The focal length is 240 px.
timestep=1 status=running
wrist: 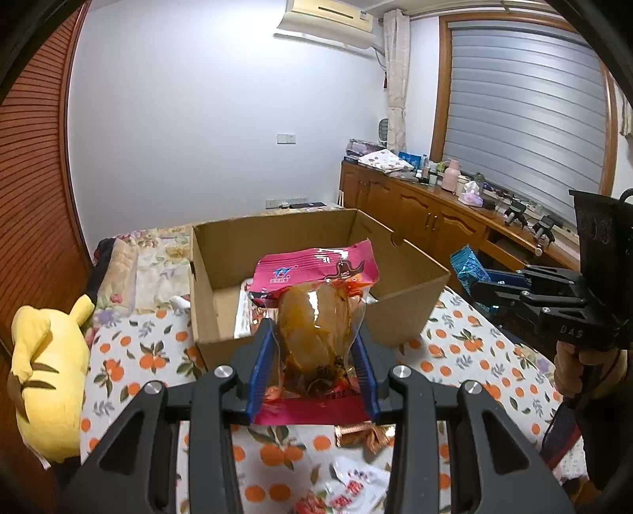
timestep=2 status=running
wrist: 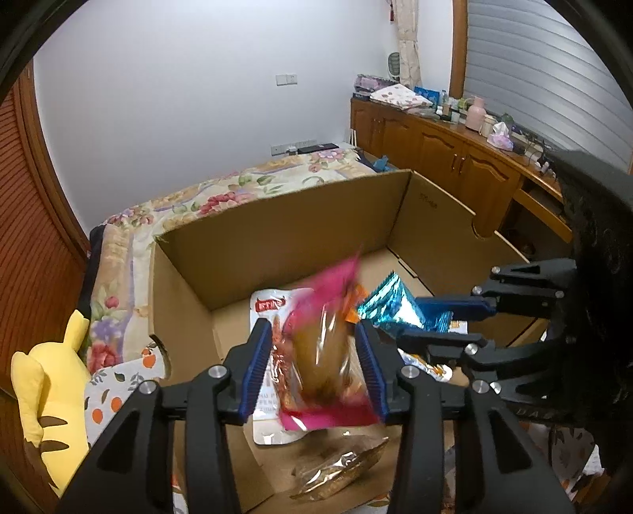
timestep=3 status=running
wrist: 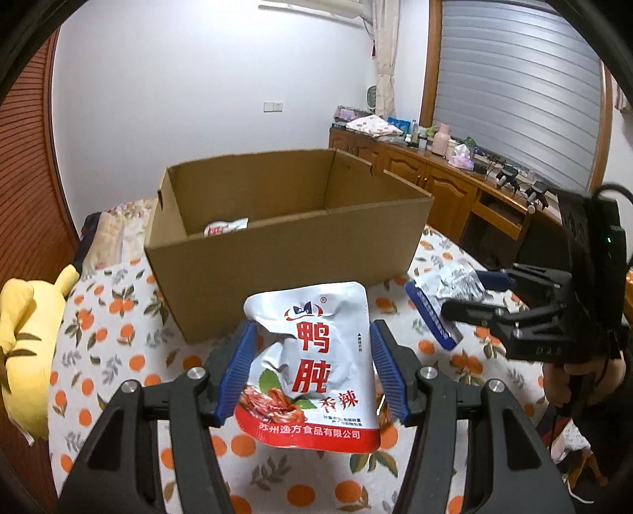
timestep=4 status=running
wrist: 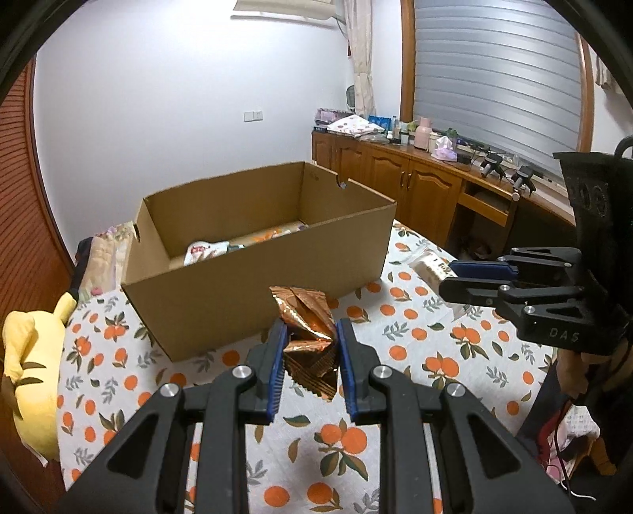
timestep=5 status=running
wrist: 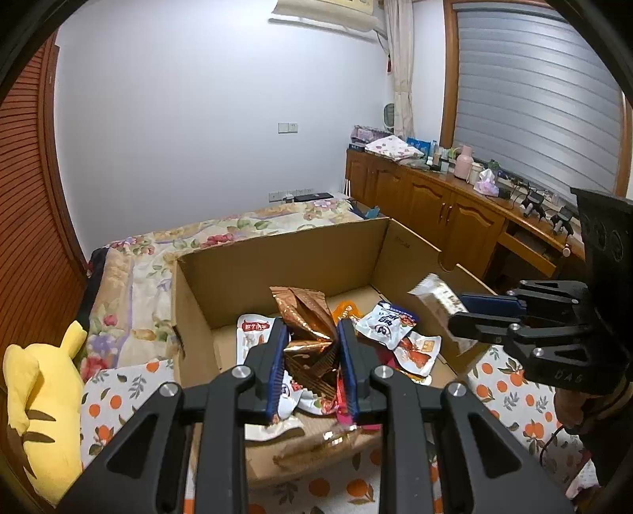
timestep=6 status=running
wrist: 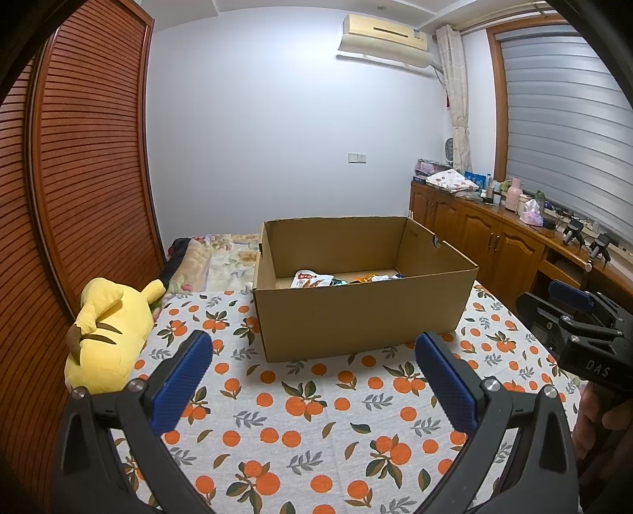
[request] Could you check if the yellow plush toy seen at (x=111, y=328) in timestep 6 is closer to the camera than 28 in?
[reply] Yes.
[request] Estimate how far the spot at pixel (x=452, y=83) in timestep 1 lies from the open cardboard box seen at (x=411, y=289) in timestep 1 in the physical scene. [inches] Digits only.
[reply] 84.5
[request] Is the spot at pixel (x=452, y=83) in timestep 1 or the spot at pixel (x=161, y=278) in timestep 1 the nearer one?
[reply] spot at pixel (x=161, y=278) in timestep 1
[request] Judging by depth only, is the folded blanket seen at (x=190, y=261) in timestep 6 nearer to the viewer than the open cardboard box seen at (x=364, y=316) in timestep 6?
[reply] No.
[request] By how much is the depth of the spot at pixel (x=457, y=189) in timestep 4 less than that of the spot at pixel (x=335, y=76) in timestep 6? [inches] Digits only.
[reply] 19.7
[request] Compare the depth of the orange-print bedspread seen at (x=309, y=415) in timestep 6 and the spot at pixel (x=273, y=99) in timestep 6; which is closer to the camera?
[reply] orange-print bedspread seen at (x=309, y=415) in timestep 6
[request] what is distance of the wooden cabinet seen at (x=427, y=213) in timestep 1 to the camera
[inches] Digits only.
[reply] 58.9
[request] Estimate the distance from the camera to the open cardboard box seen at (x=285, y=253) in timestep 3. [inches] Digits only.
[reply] 8.1
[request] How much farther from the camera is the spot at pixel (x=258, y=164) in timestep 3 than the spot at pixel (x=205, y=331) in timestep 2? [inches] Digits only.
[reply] 5.5
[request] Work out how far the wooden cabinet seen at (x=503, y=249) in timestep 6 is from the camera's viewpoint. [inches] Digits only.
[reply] 47.0
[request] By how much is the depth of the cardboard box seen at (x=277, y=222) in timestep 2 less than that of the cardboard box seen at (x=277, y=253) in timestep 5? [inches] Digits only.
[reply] 2.3
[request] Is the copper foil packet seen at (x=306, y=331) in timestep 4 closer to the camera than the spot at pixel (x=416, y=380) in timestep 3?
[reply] No.
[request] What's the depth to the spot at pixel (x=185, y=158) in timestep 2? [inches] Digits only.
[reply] 60.5
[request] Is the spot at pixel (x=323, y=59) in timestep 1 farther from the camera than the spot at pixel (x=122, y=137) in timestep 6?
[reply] Yes.
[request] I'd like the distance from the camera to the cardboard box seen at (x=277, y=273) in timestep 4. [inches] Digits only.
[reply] 9.3
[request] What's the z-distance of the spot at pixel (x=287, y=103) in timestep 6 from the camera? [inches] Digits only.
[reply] 67.9
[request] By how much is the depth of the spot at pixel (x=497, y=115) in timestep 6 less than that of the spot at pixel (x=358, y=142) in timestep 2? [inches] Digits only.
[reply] 28.4
